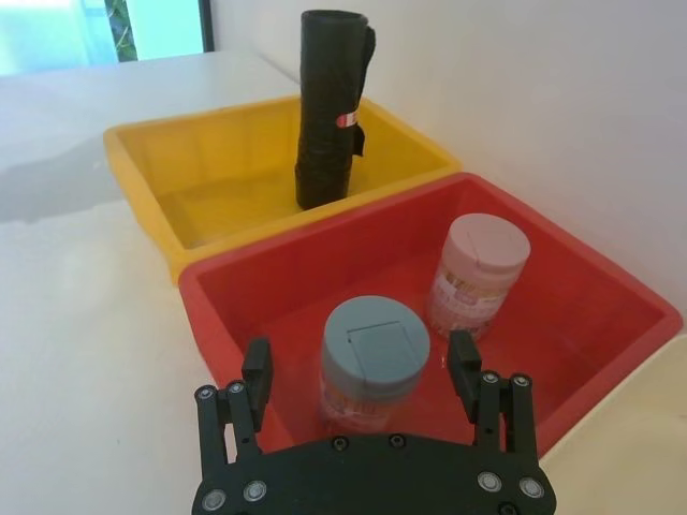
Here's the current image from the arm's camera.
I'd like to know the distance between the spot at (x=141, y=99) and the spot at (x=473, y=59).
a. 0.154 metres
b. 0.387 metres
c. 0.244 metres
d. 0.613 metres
b.

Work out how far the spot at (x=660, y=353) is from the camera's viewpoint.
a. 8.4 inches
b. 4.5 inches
a.

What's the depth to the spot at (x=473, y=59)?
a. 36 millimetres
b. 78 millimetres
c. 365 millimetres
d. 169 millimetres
c.

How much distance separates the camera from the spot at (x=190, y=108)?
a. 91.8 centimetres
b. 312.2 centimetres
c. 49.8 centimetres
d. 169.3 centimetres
c.

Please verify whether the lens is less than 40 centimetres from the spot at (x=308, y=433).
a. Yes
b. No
a.

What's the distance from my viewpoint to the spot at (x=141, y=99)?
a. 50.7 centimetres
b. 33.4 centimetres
a.

